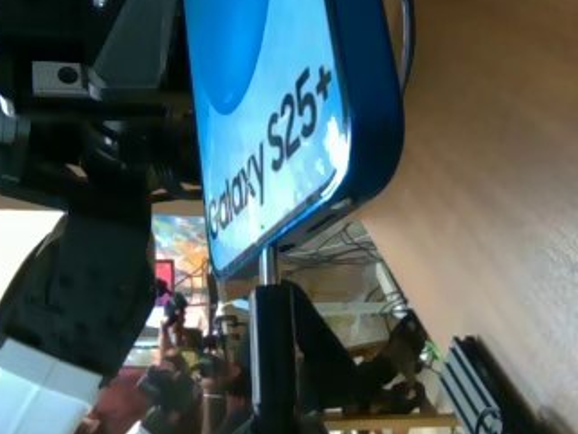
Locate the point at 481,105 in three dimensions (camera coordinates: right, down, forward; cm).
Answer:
(18.3, -10.6, 55.8)

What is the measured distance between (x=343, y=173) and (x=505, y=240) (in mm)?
490

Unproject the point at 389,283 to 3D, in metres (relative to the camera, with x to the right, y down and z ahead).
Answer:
(0.412, 0.273, 2.395)

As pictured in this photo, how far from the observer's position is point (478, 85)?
565 mm

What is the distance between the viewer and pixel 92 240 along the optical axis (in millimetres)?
251

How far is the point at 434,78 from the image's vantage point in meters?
0.65

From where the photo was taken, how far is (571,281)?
440 mm

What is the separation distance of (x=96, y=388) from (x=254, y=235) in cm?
20.5

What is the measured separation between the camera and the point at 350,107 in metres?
0.07

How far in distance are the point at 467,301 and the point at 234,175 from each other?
0.52m

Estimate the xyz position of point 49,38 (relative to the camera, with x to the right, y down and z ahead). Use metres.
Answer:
(-0.073, -0.055, 0.179)

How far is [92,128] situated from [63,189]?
0.160ft

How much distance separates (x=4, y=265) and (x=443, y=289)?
2029 mm

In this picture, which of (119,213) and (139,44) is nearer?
(139,44)

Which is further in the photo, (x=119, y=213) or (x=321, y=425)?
(x=119, y=213)

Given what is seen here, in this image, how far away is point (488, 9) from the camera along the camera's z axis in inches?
21.49

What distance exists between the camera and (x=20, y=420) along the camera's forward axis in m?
0.27

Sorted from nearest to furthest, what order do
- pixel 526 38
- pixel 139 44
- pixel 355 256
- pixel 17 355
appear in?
1. pixel 139 44
2. pixel 17 355
3. pixel 526 38
4. pixel 355 256

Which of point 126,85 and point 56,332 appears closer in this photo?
point 126,85

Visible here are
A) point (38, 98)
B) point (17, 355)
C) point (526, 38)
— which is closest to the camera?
point (38, 98)

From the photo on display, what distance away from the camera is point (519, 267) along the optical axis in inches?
19.73

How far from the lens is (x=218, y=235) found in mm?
124

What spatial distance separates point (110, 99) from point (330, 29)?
0.12 meters
